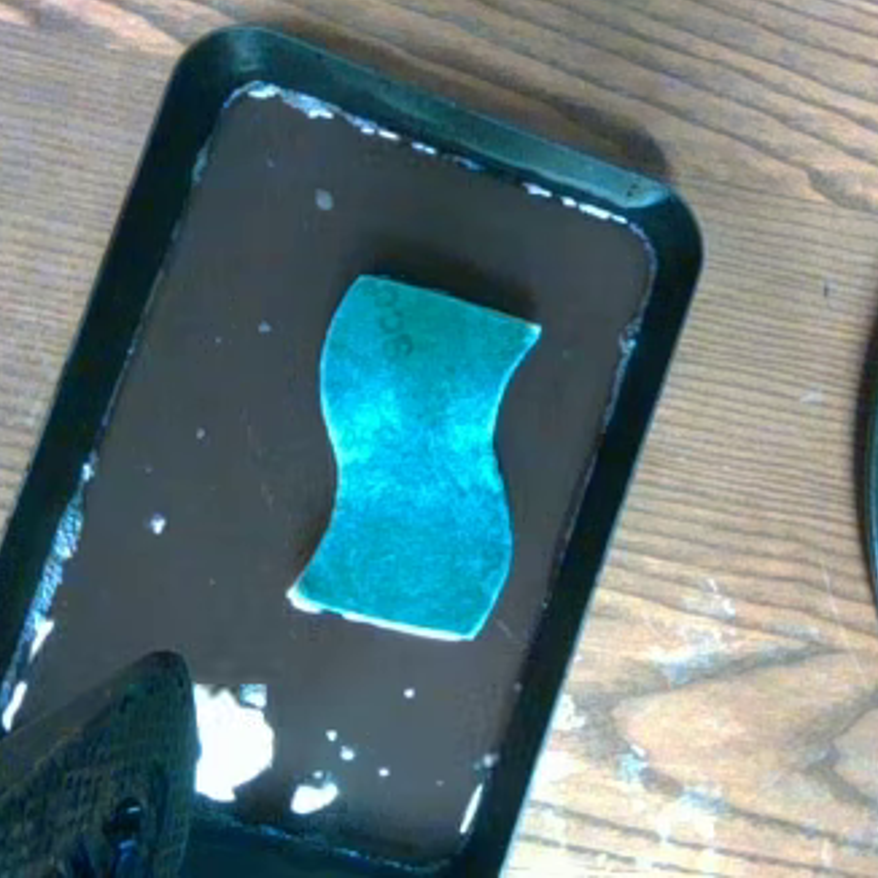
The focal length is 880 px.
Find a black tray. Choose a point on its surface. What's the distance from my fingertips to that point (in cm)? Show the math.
Where the fingertips would meet: at (539, 705), depth ≈ 9.5 cm
Black tray: at (238, 254), depth ≈ 32.0 cm
Ahead = object depth − fingertip depth = 32.0 − 9.5 = 22.5 cm
Right of the fingertips ≈ -11.3 cm
Down from the fingertips ≈ -8.5 cm
Total distance = √(ahead² + right² + down²) = √(22.5² + (-11.3)² + (-8.5)²) = 26.6 cm
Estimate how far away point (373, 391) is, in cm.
30.3
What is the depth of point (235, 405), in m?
0.319
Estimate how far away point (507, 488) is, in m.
0.335
